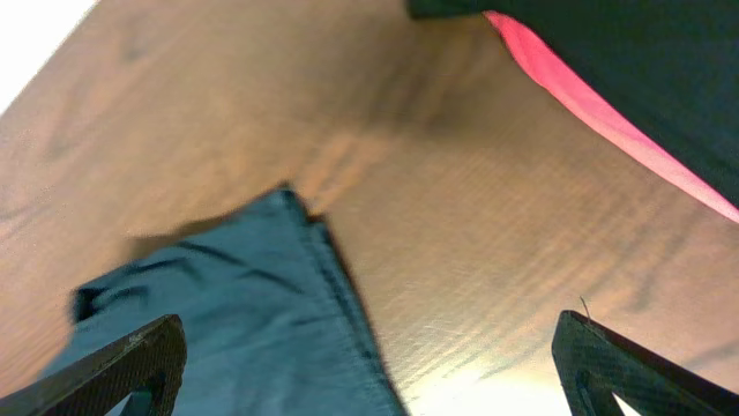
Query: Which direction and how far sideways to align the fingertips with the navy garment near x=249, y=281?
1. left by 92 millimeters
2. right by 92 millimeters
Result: 1.
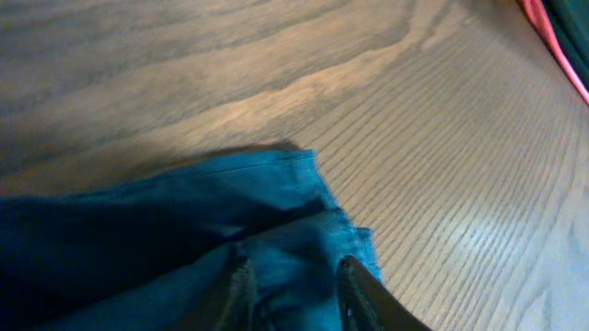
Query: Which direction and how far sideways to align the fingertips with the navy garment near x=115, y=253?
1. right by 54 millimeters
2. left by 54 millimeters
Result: 2.
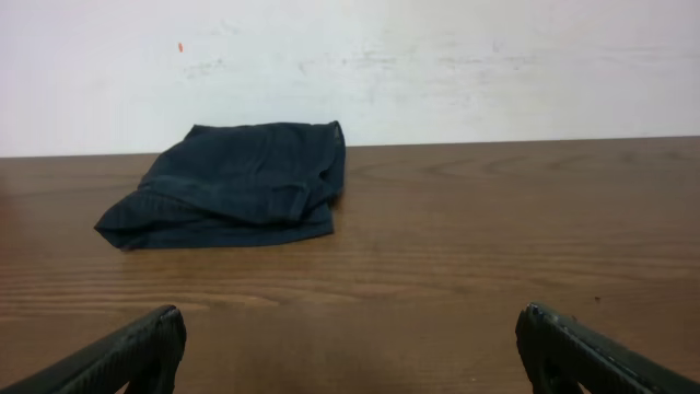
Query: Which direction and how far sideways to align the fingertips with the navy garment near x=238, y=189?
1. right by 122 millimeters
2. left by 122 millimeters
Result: 2.
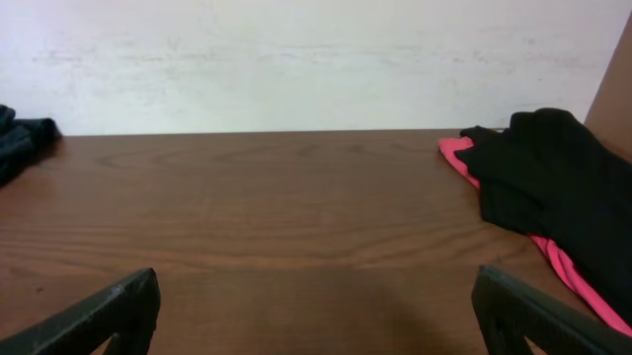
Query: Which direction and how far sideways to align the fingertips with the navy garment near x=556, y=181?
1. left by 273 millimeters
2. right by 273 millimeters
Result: 2.
